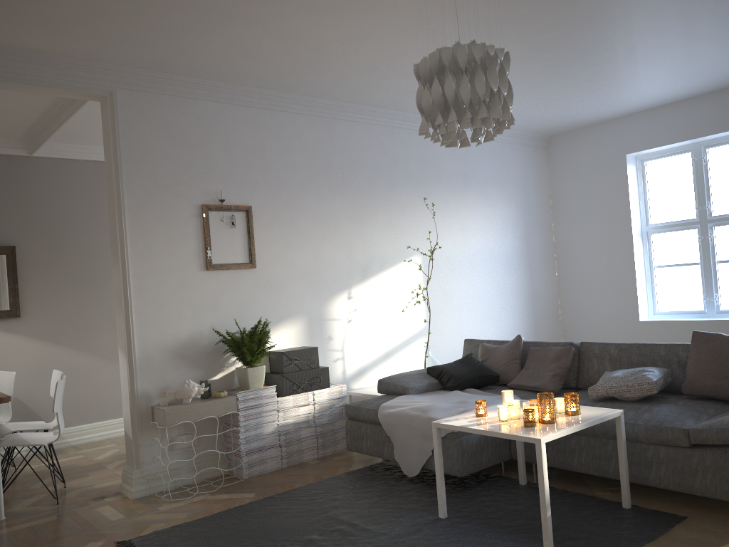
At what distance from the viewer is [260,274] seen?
4756mm

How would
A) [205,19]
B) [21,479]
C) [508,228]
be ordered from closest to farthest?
[205,19]
[21,479]
[508,228]

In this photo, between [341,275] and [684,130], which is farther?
[684,130]

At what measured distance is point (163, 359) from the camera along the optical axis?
13.9ft

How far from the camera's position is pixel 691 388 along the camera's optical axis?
144 inches

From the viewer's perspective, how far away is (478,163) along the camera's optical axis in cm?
643

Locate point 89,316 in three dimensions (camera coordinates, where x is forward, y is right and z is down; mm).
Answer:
(5987, -2610, 314)

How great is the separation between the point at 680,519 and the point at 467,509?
1028mm

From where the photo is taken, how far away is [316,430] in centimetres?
469

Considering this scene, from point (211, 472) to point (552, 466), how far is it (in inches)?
89.7

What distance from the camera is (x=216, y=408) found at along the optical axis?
4134 mm

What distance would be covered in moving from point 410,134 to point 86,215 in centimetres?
317

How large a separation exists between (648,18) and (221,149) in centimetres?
298

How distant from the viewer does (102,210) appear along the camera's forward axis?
20.1ft

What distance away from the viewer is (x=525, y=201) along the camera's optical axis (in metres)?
6.89

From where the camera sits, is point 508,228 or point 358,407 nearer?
point 358,407

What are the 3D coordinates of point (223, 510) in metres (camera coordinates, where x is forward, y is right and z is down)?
(3.68, -0.82, 1.32)

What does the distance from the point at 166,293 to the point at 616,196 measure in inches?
185

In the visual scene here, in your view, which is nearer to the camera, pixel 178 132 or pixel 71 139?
pixel 178 132

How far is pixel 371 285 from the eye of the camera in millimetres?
5438

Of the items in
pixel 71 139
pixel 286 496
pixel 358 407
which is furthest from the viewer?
pixel 71 139

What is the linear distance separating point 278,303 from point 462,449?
1.87 m

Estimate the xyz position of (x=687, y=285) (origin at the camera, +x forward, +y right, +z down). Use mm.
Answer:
(6323, 3234, 18)
